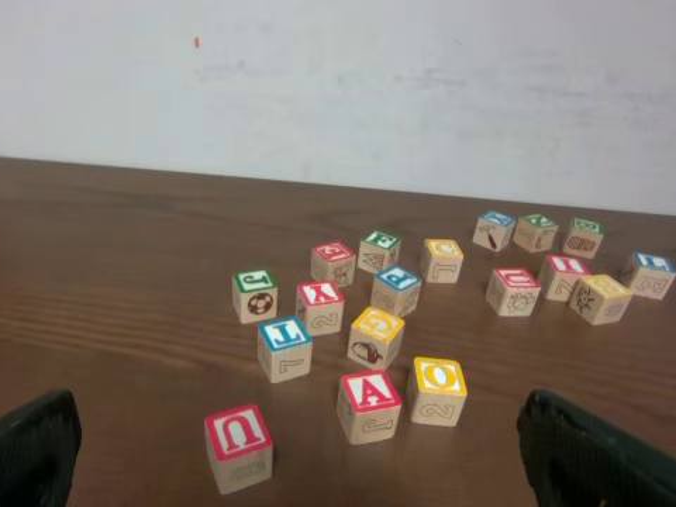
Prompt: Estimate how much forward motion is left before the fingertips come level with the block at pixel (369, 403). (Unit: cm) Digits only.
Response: 13.2

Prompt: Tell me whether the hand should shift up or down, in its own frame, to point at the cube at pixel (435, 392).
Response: down

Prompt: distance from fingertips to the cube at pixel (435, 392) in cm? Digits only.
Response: 20.9

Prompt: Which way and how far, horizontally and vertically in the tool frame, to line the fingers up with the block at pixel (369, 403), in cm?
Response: right 4.4, then down 12.5

